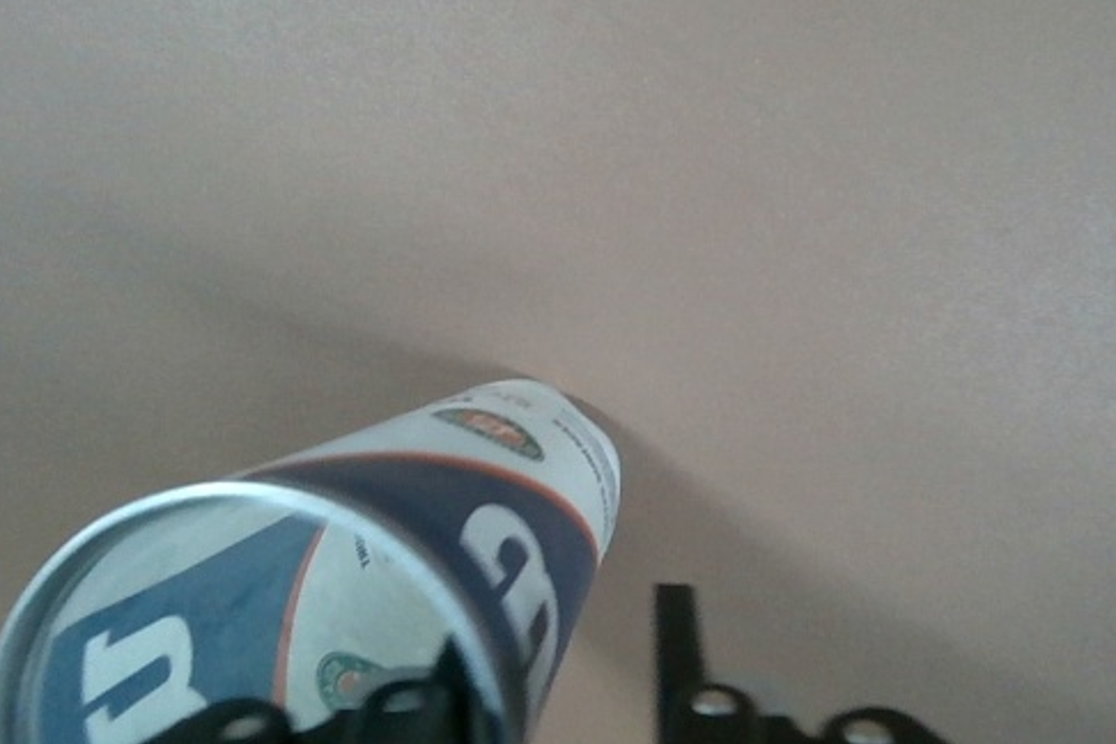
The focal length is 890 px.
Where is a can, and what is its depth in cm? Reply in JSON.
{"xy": [304, 582], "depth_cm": 20.1}
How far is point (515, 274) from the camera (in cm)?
32.3
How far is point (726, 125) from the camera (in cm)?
31.2
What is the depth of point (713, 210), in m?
0.314
